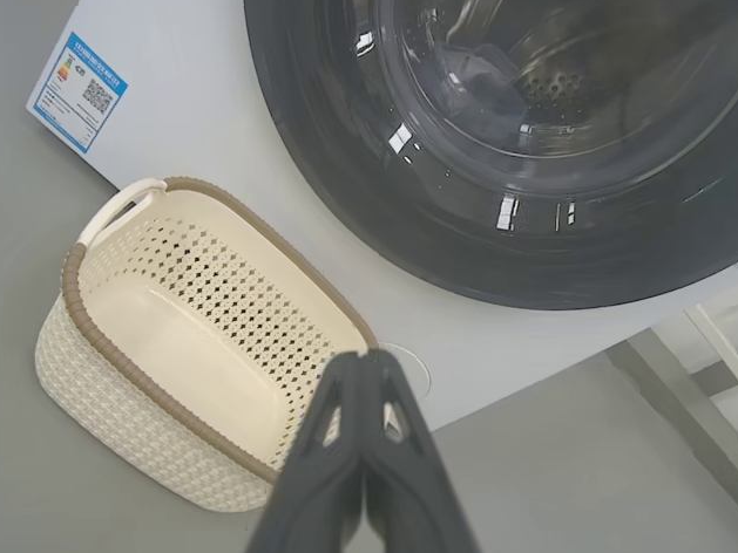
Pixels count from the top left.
Compute the depth of pixel (126, 449) in camera coordinates.
1: 206 mm
2: 431 mm
Answer: 2
Compute the depth of pixel (480, 307) in camera coordinates.
1: 566 mm
2: 845 mm
Answer: 1
Compute the depth of pixel (69, 486) in camera coordinates.
1: 799 mm
2: 240 mm
3: 438 mm
Answer: 3
Compute the depth of pixel (451, 113) in camera coordinates.
1: 840 mm
2: 312 mm
3: 512 mm
Answer: 3
